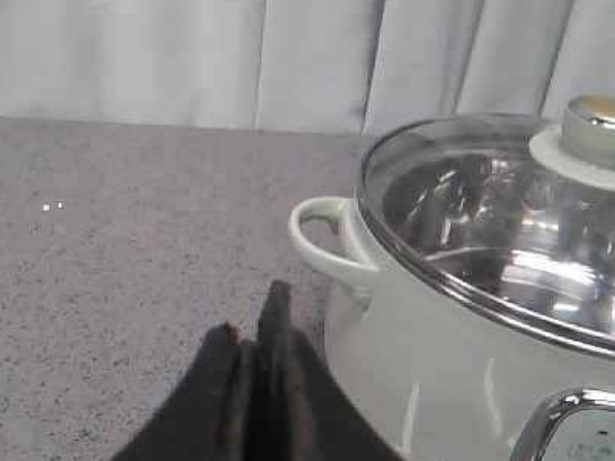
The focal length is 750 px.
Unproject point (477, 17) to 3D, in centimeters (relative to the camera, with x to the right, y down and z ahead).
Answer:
(16.9, -21.2, 76.1)

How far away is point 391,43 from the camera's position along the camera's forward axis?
0.747 m

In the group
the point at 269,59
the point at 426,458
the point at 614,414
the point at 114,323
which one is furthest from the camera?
the point at 269,59

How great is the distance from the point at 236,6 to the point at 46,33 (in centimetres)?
18.3

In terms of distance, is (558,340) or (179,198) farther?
(179,198)

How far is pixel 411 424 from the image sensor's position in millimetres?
366

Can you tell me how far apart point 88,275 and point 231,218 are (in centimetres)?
13.6

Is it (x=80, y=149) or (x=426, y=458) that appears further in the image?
(x=80, y=149)

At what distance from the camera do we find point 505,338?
12.57 inches

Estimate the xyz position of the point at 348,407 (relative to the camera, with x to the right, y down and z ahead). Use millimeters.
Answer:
(5, 22, 96)

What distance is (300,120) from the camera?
0.789 m

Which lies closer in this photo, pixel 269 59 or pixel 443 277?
pixel 443 277

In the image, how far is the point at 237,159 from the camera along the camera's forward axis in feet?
2.381

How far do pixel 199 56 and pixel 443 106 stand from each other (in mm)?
262

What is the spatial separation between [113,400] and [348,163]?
0.379m

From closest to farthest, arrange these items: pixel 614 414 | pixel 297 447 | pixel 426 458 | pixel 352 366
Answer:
pixel 297 447
pixel 614 414
pixel 426 458
pixel 352 366

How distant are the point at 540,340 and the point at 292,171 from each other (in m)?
0.429

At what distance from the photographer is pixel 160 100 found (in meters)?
0.763

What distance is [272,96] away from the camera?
0.770 metres

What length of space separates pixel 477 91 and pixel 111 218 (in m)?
0.411

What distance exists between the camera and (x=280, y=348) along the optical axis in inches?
4.56

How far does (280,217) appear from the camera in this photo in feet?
2.087

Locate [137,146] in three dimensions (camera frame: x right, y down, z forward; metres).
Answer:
(-0.166, -0.082, 0.726)
